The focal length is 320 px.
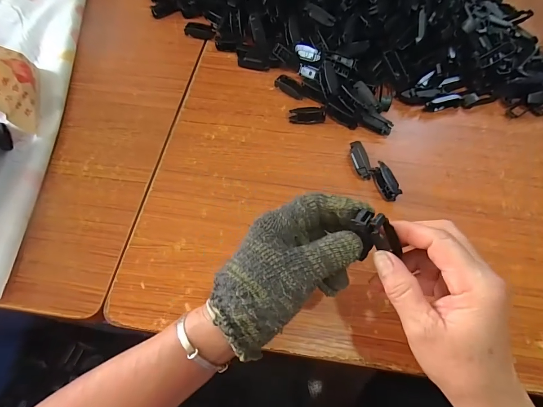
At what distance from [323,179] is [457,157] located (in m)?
0.178

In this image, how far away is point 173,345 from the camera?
24.0 cm

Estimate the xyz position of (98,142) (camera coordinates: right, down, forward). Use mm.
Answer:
(-225, -79, 414)

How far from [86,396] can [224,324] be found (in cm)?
12.2

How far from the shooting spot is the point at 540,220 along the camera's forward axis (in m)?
0.368

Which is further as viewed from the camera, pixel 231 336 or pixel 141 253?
pixel 141 253

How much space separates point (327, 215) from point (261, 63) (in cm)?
31.0

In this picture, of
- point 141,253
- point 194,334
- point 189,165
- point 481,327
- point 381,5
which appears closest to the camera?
point 481,327

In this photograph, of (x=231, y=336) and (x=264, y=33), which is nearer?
(x=231, y=336)

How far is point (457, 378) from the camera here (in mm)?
206

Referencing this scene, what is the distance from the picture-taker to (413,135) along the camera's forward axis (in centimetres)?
42.8

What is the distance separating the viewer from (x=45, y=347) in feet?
2.186

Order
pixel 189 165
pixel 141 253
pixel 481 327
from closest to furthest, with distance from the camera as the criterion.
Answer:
pixel 481 327 < pixel 141 253 < pixel 189 165

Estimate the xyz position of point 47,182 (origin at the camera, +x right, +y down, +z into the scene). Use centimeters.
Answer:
(-26.8, -2.5, 38.2)

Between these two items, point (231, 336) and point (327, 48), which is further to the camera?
point (327, 48)

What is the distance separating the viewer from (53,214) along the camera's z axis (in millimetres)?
365

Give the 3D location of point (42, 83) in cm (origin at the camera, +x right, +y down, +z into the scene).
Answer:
(-32.0, -16.8, 44.6)

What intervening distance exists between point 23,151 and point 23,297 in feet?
0.619

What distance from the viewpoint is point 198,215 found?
36.5 cm

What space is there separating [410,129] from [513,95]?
0.160 meters

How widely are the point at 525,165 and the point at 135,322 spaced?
1.614ft

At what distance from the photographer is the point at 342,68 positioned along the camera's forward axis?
0.442 m

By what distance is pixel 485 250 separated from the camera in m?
0.351
